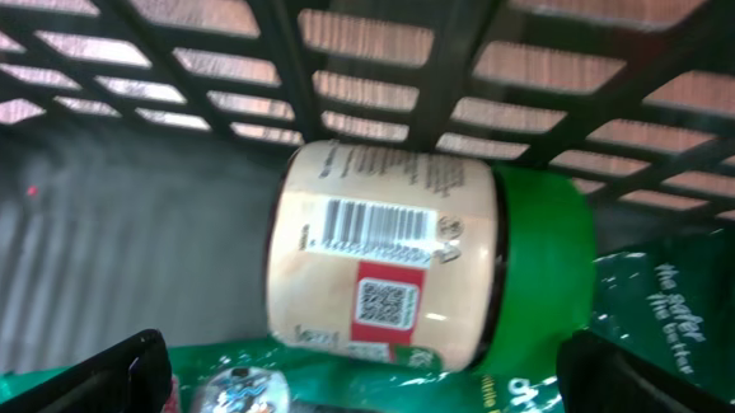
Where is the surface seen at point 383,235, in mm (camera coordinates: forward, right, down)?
(104, 4, 7)

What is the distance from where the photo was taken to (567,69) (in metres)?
0.079

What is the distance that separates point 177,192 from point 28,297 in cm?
7.7

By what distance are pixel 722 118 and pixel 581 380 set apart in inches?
2.53

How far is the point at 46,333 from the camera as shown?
17.1 centimetres

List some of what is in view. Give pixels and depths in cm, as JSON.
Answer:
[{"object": "basket", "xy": [382, 41], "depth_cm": 8.2}, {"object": "jar", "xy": [369, 252], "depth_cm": 10.3}]

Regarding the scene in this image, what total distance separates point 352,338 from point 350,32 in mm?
76

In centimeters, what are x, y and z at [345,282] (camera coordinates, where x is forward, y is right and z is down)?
(10.4, -0.6, 1.9)

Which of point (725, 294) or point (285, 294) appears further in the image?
point (725, 294)

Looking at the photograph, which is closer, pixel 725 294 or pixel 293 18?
pixel 293 18

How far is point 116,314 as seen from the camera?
17.1 centimetres

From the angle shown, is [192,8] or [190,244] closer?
[192,8]

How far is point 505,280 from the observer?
0.102 metres

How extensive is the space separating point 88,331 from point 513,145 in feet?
0.593

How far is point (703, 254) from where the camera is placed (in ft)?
0.498

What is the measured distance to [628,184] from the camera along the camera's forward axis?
0.439 feet

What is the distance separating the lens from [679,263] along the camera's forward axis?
0.503 feet

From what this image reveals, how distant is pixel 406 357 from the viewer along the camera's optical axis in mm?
113
